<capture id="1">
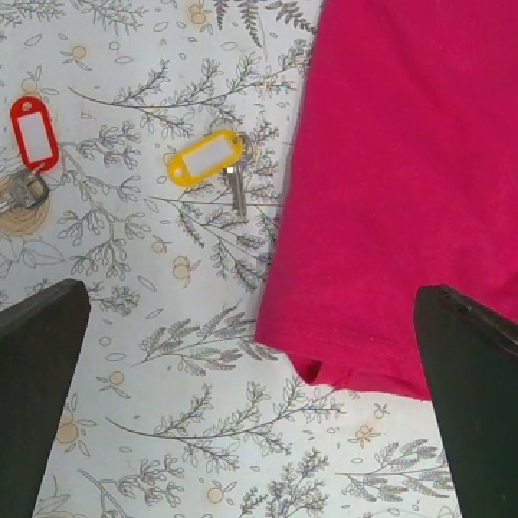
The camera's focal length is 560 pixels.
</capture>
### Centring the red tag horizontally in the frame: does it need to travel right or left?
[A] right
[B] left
A

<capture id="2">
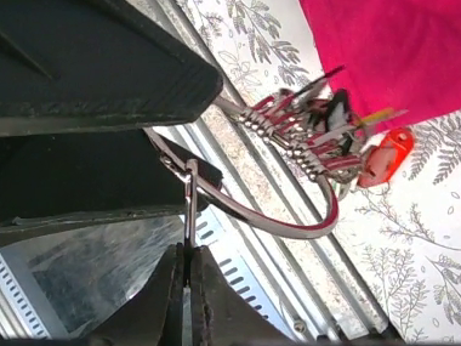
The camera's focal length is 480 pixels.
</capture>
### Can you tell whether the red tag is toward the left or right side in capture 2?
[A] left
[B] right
B

